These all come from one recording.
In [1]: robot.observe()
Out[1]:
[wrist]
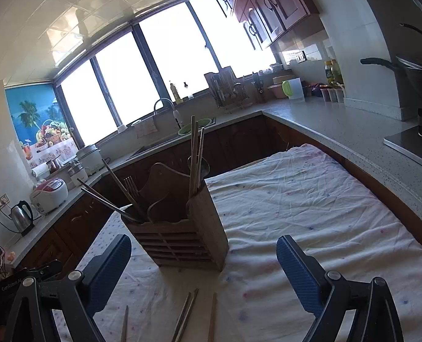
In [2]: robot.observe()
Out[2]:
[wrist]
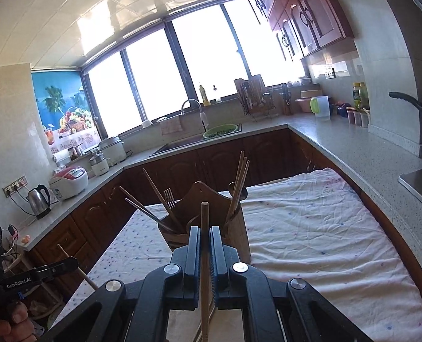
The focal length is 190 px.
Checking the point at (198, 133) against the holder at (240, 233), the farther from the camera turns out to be the point at (198, 133).
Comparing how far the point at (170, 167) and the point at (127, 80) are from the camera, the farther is the point at (127, 80).
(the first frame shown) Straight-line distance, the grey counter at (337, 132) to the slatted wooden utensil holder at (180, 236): 0.52 meters.
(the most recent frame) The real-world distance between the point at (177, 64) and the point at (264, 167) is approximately 1.49 meters.
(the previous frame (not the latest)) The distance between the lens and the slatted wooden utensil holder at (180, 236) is 0.27 meters.
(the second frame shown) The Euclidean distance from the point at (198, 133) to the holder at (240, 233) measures 1.69 meters.
